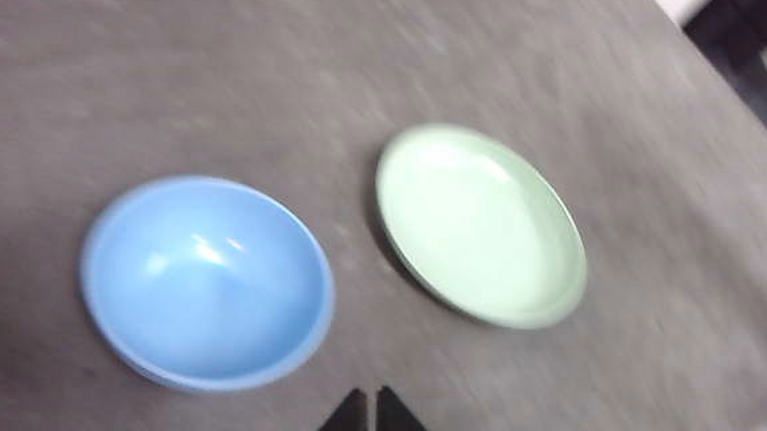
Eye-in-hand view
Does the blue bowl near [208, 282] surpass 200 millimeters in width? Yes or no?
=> no
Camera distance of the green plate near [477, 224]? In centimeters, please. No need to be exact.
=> It's about 54 centimeters away.
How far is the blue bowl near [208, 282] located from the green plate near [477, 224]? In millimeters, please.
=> Roughly 249 millimeters.
